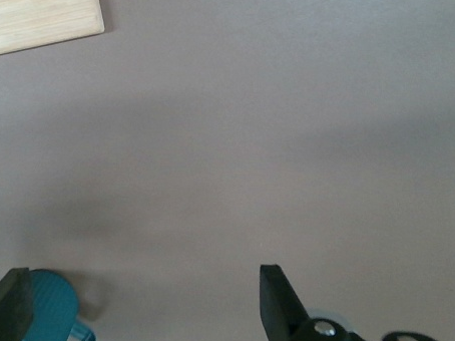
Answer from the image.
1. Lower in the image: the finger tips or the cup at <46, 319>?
The cup at <46, 319>.
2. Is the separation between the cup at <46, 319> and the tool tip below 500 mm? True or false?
True.
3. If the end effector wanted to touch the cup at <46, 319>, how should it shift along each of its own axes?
Left: 98 mm, down: 125 mm, forward: 163 mm.
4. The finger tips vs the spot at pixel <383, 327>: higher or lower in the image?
Higher.
